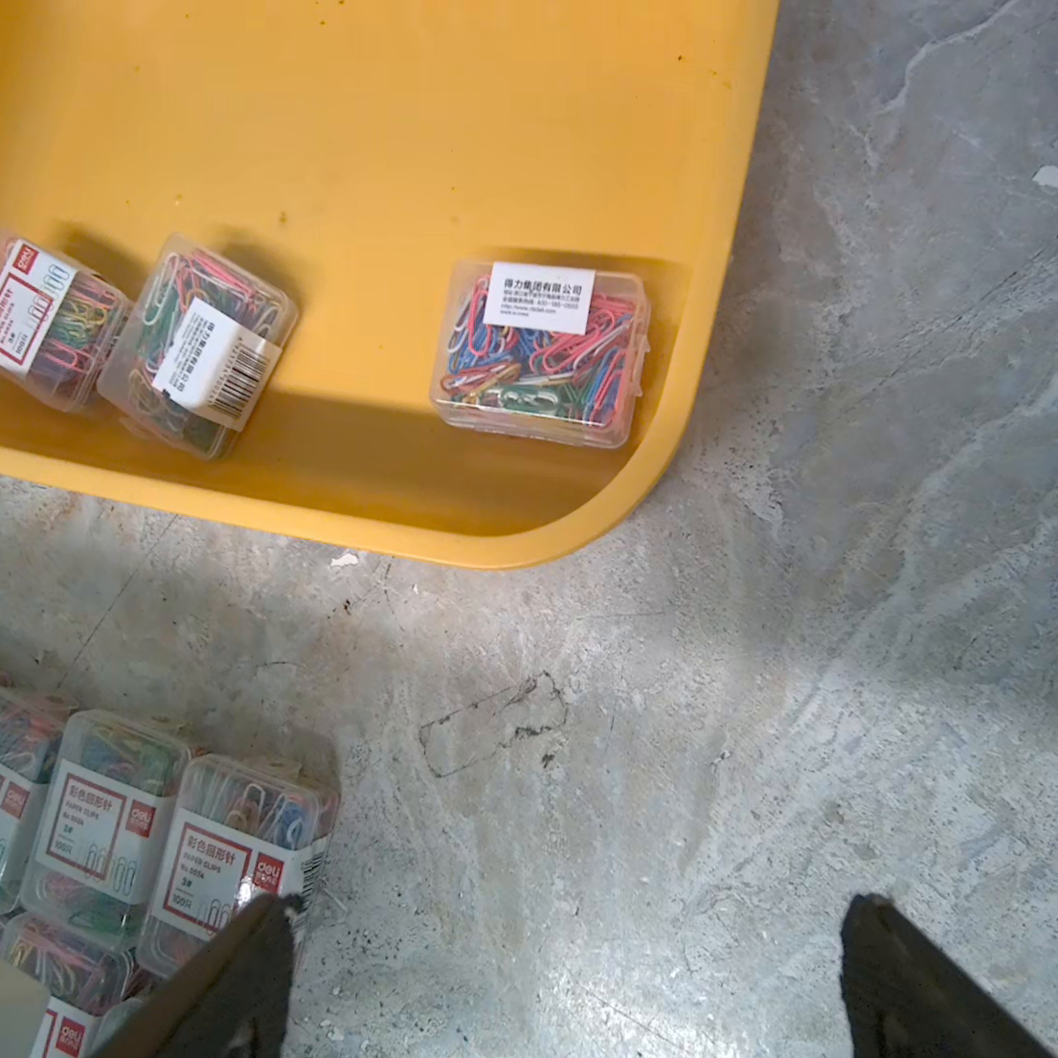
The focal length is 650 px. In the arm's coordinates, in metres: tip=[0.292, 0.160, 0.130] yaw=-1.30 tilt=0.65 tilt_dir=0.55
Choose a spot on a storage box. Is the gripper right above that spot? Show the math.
Storage box: pixel (258, 100)
Spot straight below the gripper: (638, 792)
Error right in the picture ≈ -0.159 m
Error up in the picture ≈ 0.266 m
Picture right, in the arm's axes = (cos(yaw), sin(yaw)) = (cos(-1.30), sin(-1.30)) = (0.267, -0.964)
Picture up, in the arm's axes = (-sin(yaw), cos(yaw)) = (0.964, 0.267)
Move = error right × picture right + error up × picture up = -0.159 × (0.267, -0.964) + 0.266 × (0.964, 0.267) = (0.214, 0.224) m
New position = tip + move = (0.292, 0.160) + (0.214, 0.224) = (0.506, 0.384) m
Distance to move = √(0.214² + 0.224²) = 0.310 m
Lined up (within 0.02 m)? 0.310 ≥ 0.02, so no
